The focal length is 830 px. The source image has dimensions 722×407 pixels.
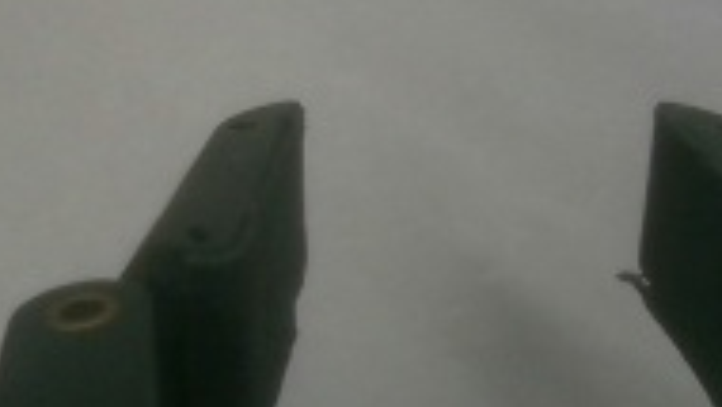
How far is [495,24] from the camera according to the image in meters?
0.160

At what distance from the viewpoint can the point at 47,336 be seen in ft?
0.219

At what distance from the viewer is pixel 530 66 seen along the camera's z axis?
155mm

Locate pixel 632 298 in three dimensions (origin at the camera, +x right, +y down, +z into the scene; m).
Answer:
(0.045, 0.015, 0.136)

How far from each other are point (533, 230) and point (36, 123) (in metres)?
0.094

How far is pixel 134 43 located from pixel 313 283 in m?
0.062

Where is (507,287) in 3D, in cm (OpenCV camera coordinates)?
(2.4, 1.4, 13.8)

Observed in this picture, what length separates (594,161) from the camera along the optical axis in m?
0.147

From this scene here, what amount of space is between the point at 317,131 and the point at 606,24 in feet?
0.199

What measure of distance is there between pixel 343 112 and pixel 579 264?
0.050 metres

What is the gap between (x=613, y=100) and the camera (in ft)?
0.497

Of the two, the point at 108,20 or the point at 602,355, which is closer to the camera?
the point at 602,355

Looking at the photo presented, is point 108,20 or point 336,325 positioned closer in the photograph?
point 336,325

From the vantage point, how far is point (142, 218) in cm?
14.7

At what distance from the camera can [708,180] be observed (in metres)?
0.082

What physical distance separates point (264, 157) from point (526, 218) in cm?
7.0

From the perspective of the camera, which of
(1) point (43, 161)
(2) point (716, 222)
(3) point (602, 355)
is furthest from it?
(1) point (43, 161)

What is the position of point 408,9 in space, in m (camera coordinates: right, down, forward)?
(0.010, -0.039, 0.163)

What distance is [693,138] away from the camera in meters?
0.086

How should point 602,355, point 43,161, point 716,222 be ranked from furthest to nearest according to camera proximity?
point 43,161 > point 602,355 > point 716,222

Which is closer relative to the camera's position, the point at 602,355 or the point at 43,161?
the point at 602,355

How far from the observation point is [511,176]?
146 mm
